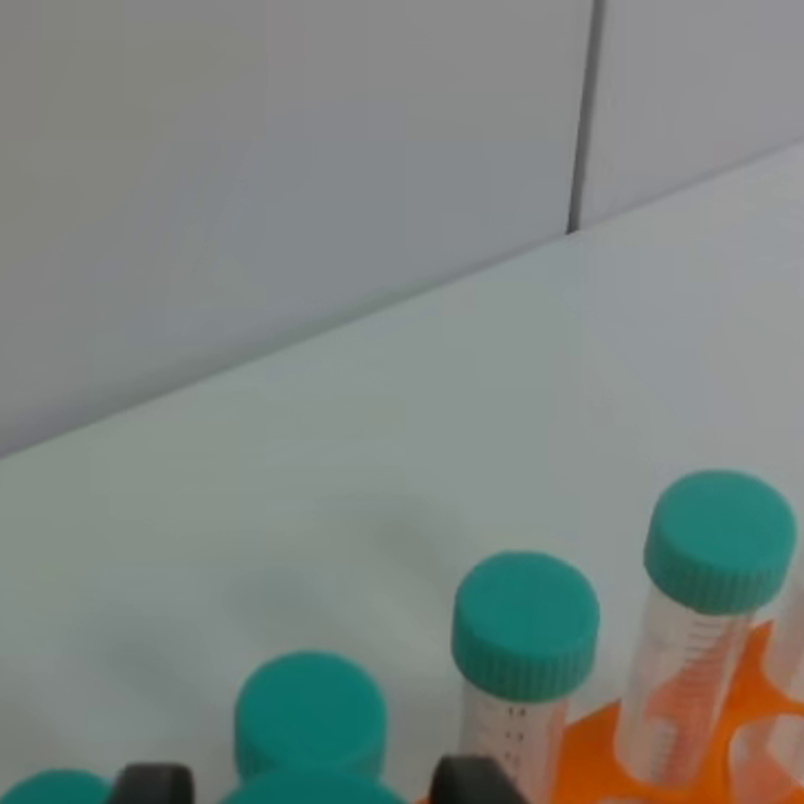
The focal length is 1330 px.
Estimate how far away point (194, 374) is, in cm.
46.9
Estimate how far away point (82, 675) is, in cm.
37.6
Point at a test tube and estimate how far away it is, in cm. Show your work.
Position in the image: (526, 605)
Endpoints: (463, 672), (576, 688)
Span in pixels = sqrt((576 - 463)**2 + (688 - 672)**2) = 114 px
Real span ~ 1.9 cm
Depth = focal length * real span / span in pixels = 1330 * 1.9 / 114 = 22.2 cm
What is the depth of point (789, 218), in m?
0.534
